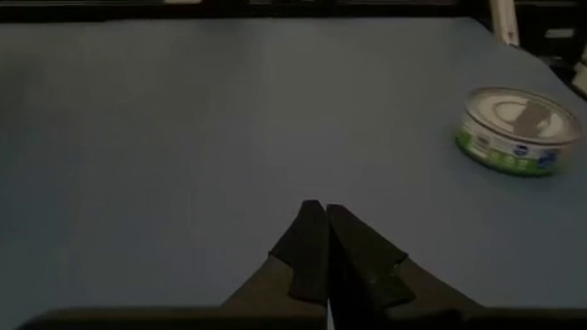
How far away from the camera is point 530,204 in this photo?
0.937 feet

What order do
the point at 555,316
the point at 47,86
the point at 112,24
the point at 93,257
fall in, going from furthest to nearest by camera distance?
the point at 112,24 > the point at 47,86 > the point at 93,257 > the point at 555,316

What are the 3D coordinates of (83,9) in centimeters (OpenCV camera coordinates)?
(-28.2, -20.9, 54.3)

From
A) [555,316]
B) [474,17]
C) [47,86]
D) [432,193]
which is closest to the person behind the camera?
[555,316]

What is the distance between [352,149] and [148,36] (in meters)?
0.327

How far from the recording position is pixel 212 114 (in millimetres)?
366

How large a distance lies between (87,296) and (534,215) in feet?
0.925

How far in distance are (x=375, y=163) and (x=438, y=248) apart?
88 mm

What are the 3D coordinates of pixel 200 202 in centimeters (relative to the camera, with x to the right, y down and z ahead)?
(-6.3, 2.5, 27.9)

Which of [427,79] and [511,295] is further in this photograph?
[427,79]

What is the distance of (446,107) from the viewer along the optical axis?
0.391m

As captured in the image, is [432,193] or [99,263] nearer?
[99,263]

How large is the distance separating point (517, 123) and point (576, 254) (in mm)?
102

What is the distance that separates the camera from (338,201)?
0.284 metres

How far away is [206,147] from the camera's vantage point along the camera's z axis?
0.328 meters

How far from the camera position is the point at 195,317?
0.036 meters

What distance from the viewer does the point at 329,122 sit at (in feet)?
1.189

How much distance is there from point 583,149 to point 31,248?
1.364 ft

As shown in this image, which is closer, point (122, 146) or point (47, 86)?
point (122, 146)

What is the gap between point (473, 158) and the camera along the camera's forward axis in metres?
0.323

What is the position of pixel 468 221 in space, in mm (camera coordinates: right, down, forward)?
(115, 37, 272)

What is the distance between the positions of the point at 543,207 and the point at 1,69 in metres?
0.517

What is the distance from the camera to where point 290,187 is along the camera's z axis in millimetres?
293
